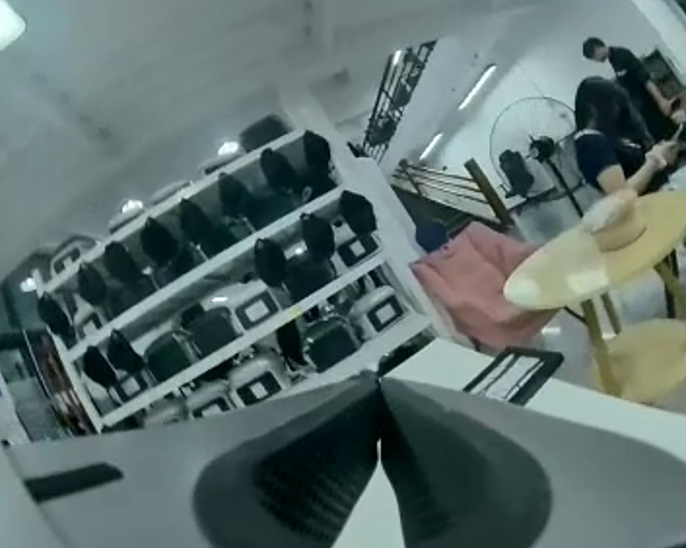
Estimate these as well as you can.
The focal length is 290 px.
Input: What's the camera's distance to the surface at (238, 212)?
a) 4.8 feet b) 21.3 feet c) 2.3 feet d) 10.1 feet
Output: a)
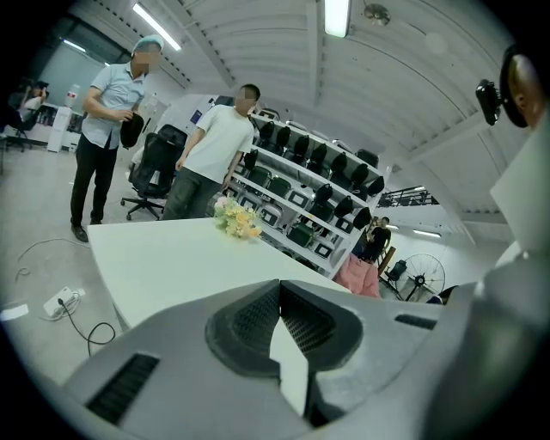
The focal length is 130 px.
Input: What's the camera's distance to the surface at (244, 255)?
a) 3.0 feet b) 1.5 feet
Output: b)
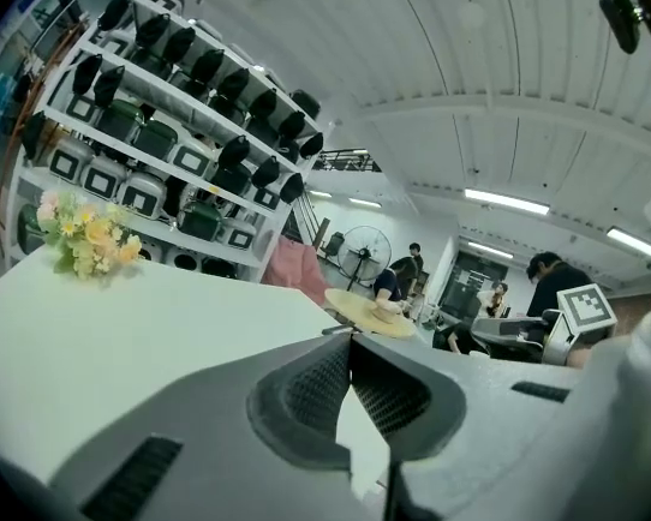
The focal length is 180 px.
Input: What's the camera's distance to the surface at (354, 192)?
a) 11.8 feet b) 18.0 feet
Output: b)
